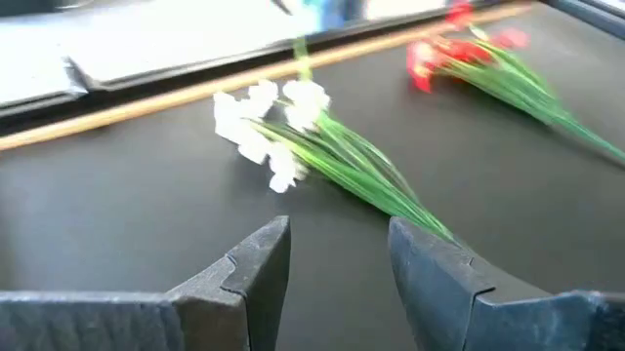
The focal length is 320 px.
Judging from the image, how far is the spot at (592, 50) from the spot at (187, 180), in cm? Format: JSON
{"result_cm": 61.8}
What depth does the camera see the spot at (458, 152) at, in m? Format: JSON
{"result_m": 0.310}
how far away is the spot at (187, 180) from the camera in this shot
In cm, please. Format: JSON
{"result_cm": 26.2}
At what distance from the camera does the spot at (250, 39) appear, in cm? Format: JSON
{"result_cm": 40.1}
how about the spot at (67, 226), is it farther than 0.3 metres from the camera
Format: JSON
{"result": false}
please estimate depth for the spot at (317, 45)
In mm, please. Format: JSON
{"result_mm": 405}
